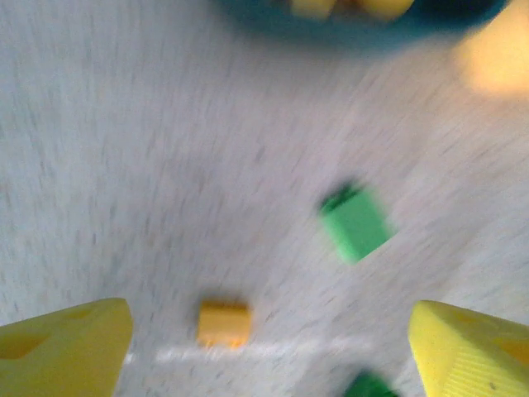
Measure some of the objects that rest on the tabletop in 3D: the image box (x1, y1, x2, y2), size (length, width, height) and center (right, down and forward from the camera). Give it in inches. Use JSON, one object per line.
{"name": "green block", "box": [321, 185, 393, 262], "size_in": [1.7, 1.4, 0.6], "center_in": [2.2, 0.6, 8.2]}

